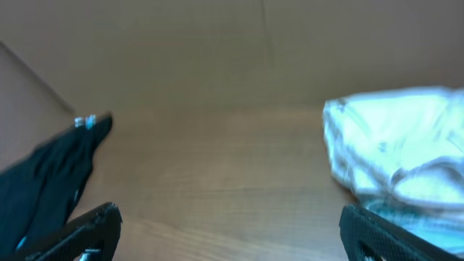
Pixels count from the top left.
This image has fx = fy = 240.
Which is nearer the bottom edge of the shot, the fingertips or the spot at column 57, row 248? The spot at column 57, row 248.
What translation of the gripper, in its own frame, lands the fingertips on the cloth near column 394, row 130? 27.8 cm to the right, then 9.6 cm down, then 29.3 cm forward.
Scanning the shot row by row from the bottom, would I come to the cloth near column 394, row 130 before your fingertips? No.
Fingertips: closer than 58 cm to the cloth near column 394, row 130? Yes.
